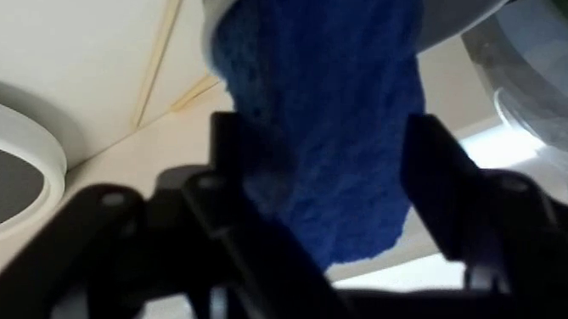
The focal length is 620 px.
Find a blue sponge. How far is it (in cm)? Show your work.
Location: (316, 35)
Edges: (214, 61), (422, 94)
Size in pixels = √((422 - 214)² + (94 - 61)²) = 211 px
Physical size ≈ 5.6 cm
Depth = focal length × physical size / size in pixels = 620 × 5.6 / 211 = 16.5 cm
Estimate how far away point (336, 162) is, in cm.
16.2
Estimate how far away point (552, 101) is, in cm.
23.5
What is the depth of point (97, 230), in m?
0.108
